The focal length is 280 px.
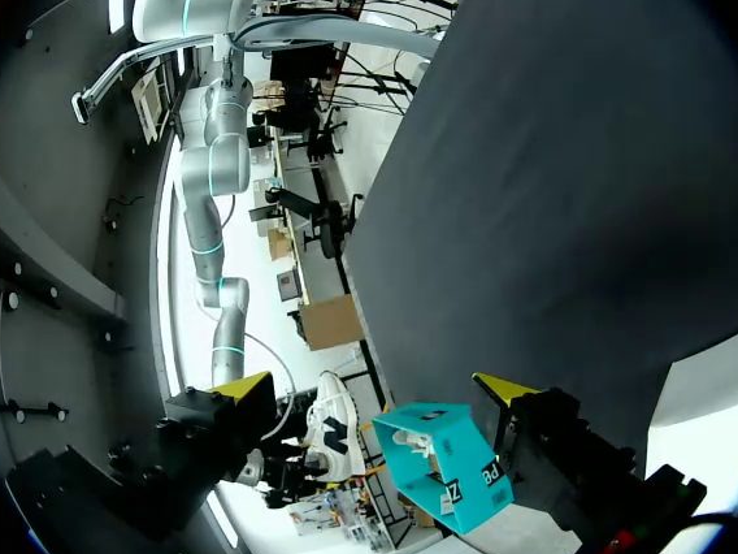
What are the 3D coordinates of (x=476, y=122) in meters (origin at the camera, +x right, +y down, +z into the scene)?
(0.188, -0.271, 0.402)

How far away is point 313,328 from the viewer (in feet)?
8.398

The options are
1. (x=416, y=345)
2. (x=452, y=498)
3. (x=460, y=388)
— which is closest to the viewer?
(x=452, y=498)

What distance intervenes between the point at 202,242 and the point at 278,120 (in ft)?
9.241

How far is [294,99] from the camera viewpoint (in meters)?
3.125

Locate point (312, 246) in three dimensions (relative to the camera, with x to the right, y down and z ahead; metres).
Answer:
(-0.765, -0.412, 3.650)

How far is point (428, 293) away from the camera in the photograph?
2.183 ft

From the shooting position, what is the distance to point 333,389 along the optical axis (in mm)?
610

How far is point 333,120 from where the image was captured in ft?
10.931

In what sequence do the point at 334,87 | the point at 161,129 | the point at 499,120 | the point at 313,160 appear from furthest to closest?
the point at 313,160, the point at 161,129, the point at 334,87, the point at 499,120

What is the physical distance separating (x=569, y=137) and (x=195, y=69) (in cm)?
784.3

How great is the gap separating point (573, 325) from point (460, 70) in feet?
1.575

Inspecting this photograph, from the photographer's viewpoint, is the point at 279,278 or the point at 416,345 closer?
the point at 416,345

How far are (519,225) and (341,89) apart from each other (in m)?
3.410

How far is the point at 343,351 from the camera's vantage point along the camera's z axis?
3363 millimetres

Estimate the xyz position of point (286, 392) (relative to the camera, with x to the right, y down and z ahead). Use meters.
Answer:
(-0.981, 1.366, 2.959)

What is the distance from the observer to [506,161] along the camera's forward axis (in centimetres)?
37.1

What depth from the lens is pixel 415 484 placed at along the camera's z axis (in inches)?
27.77

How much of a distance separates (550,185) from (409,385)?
2.425ft

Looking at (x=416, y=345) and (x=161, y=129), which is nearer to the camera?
(x=416, y=345)

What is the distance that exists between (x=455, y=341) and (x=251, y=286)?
3.229m

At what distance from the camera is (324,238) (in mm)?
2695

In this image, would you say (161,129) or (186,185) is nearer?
(186,185)
